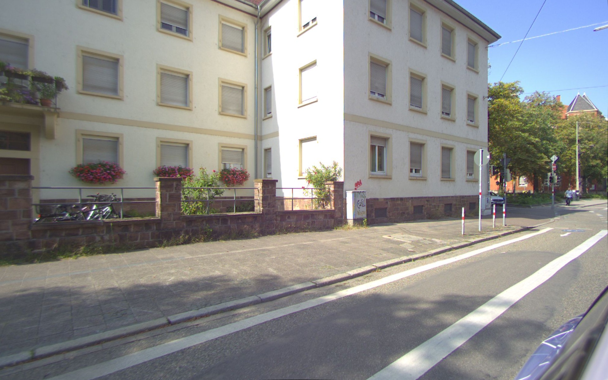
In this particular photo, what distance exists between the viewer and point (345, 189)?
11.5 meters

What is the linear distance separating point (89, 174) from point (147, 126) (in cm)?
282

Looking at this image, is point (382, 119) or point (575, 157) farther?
point (575, 157)

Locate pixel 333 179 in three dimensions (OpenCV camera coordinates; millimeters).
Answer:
(1216, -230, 11488)

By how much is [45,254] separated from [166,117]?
8.33 meters

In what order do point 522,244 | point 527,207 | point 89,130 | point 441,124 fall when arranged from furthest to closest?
point 527,207 → point 441,124 → point 89,130 → point 522,244

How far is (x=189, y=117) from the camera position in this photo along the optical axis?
552 inches

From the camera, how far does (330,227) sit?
35.7 feet

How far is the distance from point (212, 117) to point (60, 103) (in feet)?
18.5

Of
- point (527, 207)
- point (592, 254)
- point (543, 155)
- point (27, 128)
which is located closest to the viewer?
point (592, 254)

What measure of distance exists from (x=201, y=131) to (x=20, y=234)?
352 inches

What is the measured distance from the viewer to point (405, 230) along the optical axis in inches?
419

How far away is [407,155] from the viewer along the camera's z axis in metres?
13.8

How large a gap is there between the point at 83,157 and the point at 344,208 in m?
9.91

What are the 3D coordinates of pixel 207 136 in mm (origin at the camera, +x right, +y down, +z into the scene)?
(-4264, -2196, 14519)

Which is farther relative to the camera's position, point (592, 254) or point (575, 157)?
point (575, 157)

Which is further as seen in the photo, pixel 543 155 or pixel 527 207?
pixel 543 155

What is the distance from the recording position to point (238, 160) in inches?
615

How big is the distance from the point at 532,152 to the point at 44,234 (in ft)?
130

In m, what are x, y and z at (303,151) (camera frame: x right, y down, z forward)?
(0.17, -1.44, 13.61)

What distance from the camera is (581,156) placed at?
4461cm

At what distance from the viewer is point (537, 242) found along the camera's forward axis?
359 inches

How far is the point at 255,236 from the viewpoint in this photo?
8949mm
